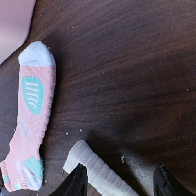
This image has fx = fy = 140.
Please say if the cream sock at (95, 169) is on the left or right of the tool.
left
